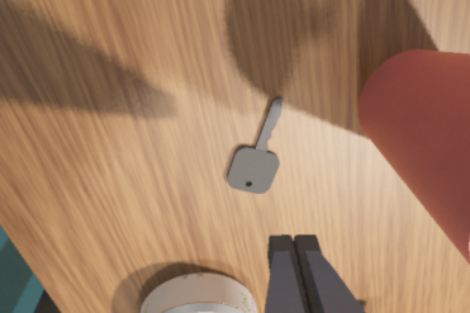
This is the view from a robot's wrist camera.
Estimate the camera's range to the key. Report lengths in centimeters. 20.5 cm
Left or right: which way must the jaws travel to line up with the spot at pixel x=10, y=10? left
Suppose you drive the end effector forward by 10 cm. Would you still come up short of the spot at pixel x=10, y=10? nope
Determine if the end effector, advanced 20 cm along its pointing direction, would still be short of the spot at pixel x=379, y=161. nope
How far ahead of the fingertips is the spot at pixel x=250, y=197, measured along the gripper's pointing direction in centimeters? 8.2 cm
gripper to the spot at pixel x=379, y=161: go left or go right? right
